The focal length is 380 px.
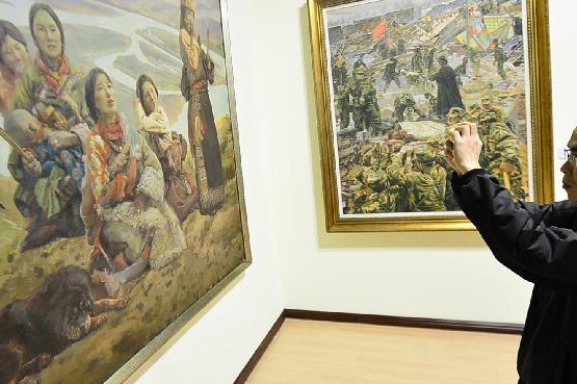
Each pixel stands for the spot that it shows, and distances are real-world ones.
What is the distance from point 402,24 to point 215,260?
2.02m

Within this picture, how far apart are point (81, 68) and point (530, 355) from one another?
1.77 m

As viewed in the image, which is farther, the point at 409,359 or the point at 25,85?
the point at 409,359

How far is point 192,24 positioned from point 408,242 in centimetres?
218

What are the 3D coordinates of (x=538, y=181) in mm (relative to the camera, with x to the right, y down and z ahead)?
(1636, -81, 2631)

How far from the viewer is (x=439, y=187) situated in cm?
282

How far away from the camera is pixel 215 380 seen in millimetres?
2249

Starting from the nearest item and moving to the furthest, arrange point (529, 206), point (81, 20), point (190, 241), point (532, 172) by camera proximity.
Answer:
point (81, 20)
point (529, 206)
point (190, 241)
point (532, 172)

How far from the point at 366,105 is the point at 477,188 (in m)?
1.84

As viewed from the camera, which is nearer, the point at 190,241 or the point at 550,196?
the point at 190,241

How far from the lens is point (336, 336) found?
306 centimetres

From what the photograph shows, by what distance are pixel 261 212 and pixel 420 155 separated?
1252 millimetres

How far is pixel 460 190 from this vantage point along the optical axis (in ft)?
3.77

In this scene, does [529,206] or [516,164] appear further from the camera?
[516,164]

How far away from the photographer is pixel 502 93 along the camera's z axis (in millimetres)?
2582

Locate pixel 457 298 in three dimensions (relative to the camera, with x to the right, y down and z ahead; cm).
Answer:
(126, 78, 301)

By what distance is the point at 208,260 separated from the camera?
2134mm

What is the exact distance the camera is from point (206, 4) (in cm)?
215

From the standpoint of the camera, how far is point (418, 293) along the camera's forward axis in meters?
3.08

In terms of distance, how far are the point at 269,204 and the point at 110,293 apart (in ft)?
6.05

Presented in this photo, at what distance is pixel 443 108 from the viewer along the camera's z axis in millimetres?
2683

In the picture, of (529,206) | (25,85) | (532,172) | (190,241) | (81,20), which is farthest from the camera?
(532,172)

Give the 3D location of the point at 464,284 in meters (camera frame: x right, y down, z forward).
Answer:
(1.29, 0.67, 2.98)
